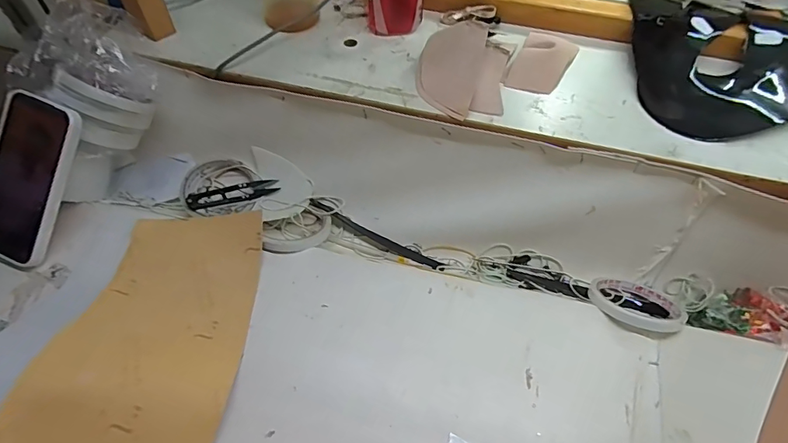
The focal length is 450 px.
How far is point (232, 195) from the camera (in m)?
0.519
